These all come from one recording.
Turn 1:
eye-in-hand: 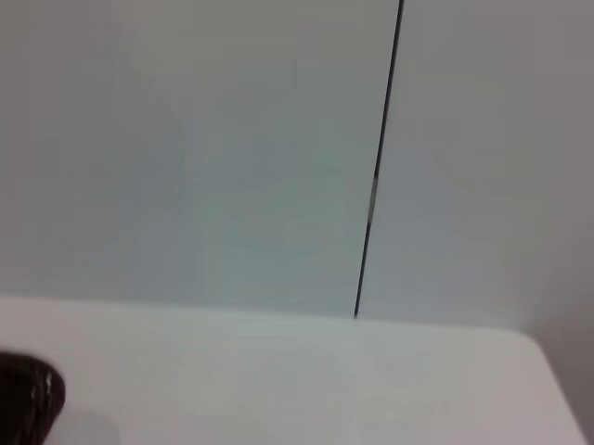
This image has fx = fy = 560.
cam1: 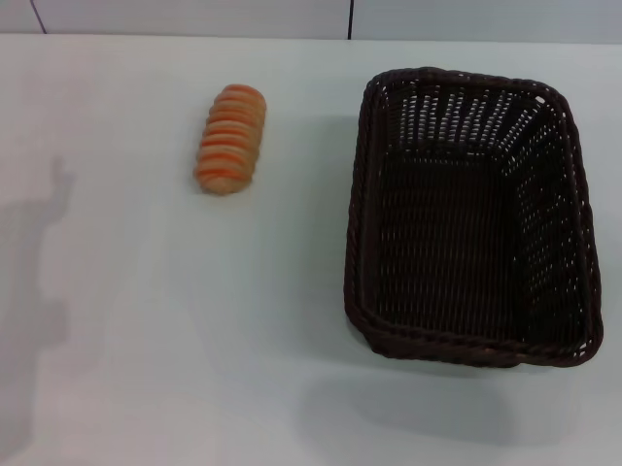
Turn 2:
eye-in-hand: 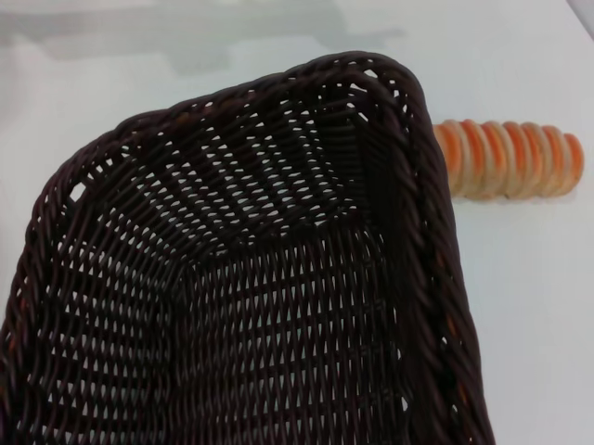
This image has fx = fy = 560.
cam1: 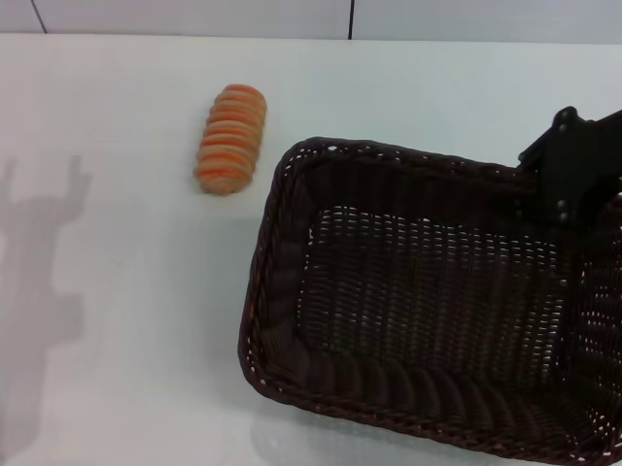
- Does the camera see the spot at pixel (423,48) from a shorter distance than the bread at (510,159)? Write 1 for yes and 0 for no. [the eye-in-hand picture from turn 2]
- 0
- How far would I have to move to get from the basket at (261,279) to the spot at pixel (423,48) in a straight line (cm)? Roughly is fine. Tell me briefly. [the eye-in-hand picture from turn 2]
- They're about 29 cm apart.
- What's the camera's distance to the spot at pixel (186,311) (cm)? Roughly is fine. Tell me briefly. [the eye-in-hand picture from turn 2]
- Maybe 36 cm.
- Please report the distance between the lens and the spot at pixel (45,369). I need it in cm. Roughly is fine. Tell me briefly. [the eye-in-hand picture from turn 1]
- Maybe 36 cm.
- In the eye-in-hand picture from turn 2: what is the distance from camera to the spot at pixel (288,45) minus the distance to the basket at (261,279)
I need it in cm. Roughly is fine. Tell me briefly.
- The spot at pixel (288,45) is 13 cm farther back.
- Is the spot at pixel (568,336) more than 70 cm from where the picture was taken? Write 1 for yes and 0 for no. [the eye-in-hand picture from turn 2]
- 0
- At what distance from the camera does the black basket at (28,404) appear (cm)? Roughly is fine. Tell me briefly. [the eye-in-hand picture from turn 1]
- I'd say 34 cm.
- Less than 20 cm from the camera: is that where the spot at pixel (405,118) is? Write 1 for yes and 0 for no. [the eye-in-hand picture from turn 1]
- 0
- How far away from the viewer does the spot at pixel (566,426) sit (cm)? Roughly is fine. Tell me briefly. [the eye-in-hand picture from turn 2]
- 36 cm, roughly.
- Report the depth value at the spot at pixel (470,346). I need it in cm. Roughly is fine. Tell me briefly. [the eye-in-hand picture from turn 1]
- I'd estimate 54 cm.
